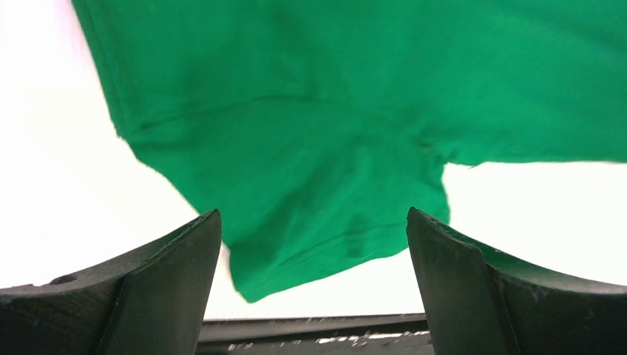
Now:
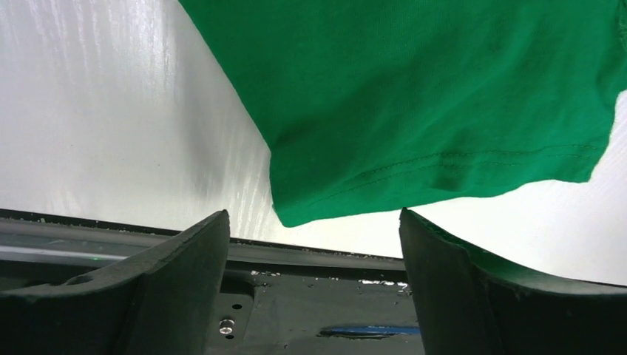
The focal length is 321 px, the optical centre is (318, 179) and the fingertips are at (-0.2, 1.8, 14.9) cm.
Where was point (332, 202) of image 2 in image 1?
[278, 279]
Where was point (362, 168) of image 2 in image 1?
[291, 253]
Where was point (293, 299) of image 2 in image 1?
out of view
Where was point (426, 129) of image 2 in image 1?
[327, 220]
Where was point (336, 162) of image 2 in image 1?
[272, 251]
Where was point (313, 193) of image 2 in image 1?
[260, 274]
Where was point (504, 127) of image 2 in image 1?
[378, 210]
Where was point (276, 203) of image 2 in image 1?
[237, 286]
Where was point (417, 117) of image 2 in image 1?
[318, 215]
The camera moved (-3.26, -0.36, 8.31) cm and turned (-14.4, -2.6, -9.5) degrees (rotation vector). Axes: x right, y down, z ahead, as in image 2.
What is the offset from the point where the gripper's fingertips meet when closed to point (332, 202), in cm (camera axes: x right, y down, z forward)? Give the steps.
In image 1: (278, 279)
Lens distortion: small
With the camera's turn undone = (278, 279) rotated by (14.4, 2.6, 9.5) degrees = (285, 189)
Shift in x = 285 - 332 = -47 px
Pixels from centre = 285 - 318 = -33 px
Depth = (focal length × move right - pixels from centre × move ahead) / shift = (321 × (-3.26) - (-33) × 8.31) / (-47) = (-1046.46 - (-274.23)) / (-47) = -772.23 / (-47) = 16.4 cm
Right of the camera = (x - centre x) × depth / focal length = (332 - 318) × 16.4 / 321 = 0.7 cm
Down from the camera = (y - centre y) × depth / focal length = (202 - 179) × 16.4 / 321 = 1.2 cm
Offset = (right, down, depth) - fingertips = (0.7, 1.2, 16.4) - (-0.2, 1.8, 14.9) = (0.9, -0.6, 1.5) cm
Between the fingers? maybe
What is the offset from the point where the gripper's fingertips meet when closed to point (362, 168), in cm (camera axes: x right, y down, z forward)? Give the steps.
In image 1: (291, 253)
Lens distortion: small
With the camera's turn undone = (291, 253) rotated by (14.4, 2.6, 9.5) degrees = (301, 167)
Shift in x = 301 - 362 = -61 px
Pixels from centre = 301 - 318 = -17 px
Depth = (focal length × move right - pixels from centre × move ahead) / shift = (321 × (-3.26) - (-17) × 8.31) / (-61) = (-1046.46 - (-141.27)) / (-61) = -905.19 / (-61) = 14.8 cm
Right of the camera = (x - centre x) × depth / focal length = (362 - 318) × 14.8 / 321 = 2.0 cm
Down from the camera = (y - centre y) × depth / focal length = (168 - 179) × 14.8 / 321 = -0.5 cm
Offset = (right, down, depth) - fingertips = (2.0, -0.5, 14.8) - (-0.2, 1.8, 14.9) = (2.2, -2.3, -0.1) cm
Between the fingers? no
